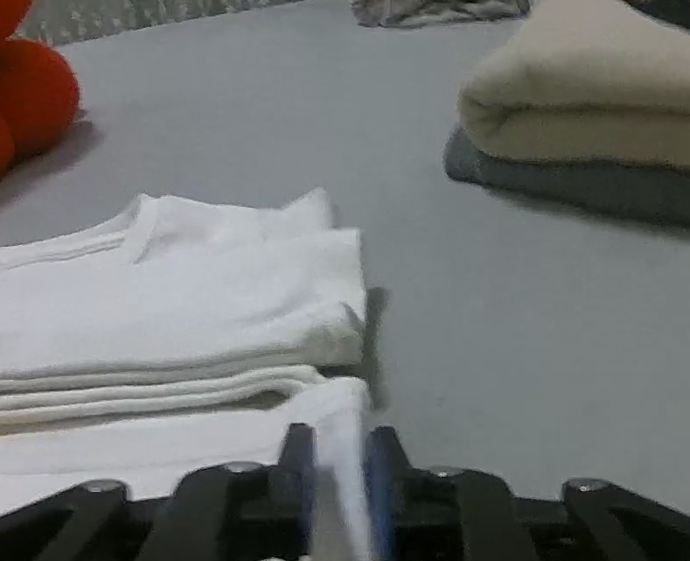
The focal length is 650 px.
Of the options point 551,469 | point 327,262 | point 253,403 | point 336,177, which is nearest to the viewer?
point 551,469

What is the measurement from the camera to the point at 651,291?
24.1 centimetres

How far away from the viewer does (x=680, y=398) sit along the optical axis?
0.188 m

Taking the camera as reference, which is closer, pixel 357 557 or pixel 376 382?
pixel 357 557

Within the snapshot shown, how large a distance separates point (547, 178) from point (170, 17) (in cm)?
219.2

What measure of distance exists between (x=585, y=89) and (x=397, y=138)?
0.175 metres

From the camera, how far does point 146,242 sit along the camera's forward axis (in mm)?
308

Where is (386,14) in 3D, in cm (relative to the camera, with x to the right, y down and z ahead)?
(5.9, -37.2, 86.4)

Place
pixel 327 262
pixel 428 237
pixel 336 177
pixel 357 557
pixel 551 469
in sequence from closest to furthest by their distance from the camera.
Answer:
pixel 357 557, pixel 551 469, pixel 327 262, pixel 428 237, pixel 336 177

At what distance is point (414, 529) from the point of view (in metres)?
0.090

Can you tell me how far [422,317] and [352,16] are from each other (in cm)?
88.1

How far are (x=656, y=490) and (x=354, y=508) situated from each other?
0.087 meters

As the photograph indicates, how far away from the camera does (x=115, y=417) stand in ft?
0.672

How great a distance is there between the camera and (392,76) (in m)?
0.589

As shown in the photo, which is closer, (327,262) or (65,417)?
(65,417)

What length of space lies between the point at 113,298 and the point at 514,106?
0.208m

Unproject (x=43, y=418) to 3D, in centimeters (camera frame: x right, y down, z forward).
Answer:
(-10.2, 4.7, 20.3)

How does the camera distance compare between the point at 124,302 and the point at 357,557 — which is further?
the point at 124,302

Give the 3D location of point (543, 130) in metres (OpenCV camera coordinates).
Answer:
(0.096, -0.072, 0.300)

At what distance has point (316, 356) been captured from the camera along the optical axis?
0.204m

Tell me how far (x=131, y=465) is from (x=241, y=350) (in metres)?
0.050

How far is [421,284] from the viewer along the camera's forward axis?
269 millimetres

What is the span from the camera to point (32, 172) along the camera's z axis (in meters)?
0.491
